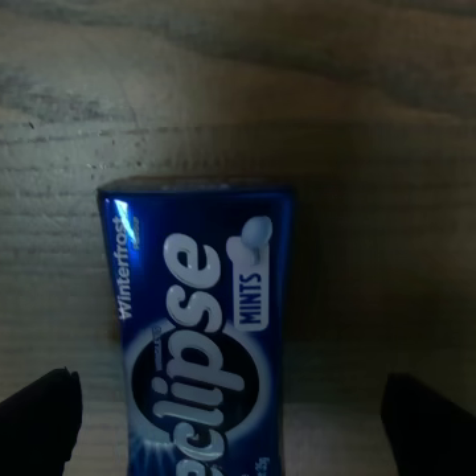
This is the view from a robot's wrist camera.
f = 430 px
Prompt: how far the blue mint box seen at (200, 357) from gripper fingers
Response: Around 1.7 centimetres to the blue mint box seen at (200, 357).

